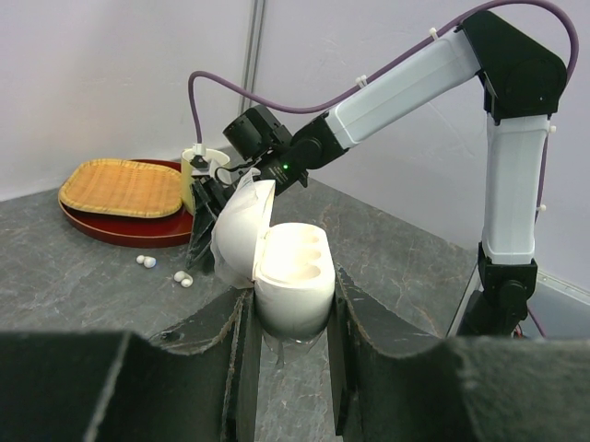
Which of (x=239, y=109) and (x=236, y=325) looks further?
(x=239, y=109)

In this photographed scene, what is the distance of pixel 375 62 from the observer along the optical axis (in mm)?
813

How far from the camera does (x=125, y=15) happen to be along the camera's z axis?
0.676 meters

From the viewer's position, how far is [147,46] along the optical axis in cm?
73.7

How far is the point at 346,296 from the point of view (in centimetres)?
10.5

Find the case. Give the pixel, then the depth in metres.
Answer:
(293, 267), 0.114 metres

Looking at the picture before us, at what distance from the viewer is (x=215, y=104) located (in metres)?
0.961

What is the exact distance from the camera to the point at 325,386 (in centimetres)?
43.0

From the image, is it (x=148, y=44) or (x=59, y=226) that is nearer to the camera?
(x=59, y=226)

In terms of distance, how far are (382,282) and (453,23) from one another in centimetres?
40.0

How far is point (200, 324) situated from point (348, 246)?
2.078 feet

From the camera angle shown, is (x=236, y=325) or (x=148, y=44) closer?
(x=236, y=325)

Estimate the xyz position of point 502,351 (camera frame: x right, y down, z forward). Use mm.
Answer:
(19, 12, 33)

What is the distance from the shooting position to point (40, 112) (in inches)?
24.72

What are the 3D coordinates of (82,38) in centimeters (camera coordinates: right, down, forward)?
(-38.6, -32.8, 63.3)

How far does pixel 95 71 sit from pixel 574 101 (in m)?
0.883

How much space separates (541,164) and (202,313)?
19.15 inches

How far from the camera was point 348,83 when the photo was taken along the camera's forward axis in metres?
0.863
